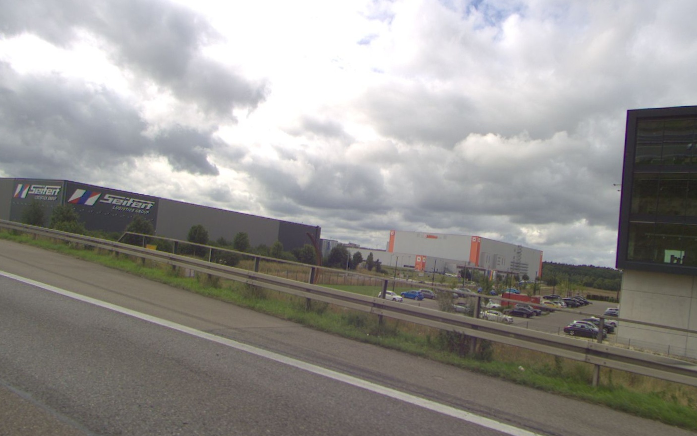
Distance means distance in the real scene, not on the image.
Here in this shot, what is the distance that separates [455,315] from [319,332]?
8.39 ft

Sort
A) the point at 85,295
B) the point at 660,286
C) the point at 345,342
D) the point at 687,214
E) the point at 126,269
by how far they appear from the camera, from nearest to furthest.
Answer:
the point at 345,342 → the point at 85,295 → the point at 126,269 → the point at 687,214 → the point at 660,286

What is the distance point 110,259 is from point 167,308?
9.47m

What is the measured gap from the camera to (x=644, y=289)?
53.0m

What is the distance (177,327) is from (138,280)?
6687mm

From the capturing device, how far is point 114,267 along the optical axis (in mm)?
16283

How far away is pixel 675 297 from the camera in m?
51.1

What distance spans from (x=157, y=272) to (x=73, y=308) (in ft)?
24.1

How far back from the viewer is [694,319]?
164ft

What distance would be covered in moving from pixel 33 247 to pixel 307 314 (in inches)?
591

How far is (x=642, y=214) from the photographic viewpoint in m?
50.9

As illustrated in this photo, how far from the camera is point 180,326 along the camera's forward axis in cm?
781

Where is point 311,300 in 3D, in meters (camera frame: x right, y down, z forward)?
(-0.82, 1.76, 10.75)

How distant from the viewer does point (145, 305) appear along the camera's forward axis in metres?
9.33

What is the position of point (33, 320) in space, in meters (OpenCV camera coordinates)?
(-4.25, 1.34, 6.74)

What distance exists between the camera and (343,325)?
9.86 m

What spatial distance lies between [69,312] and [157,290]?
4.28 metres

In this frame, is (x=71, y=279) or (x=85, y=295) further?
(x=71, y=279)

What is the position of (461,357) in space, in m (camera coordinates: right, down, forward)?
(1.92, 2.28, 8.12)

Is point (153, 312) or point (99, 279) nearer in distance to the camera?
point (153, 312)

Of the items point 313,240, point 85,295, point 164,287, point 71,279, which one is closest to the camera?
point 85,295

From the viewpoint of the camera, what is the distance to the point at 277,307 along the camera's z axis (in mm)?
10945

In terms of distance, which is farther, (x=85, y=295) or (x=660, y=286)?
(x=660, y=286)
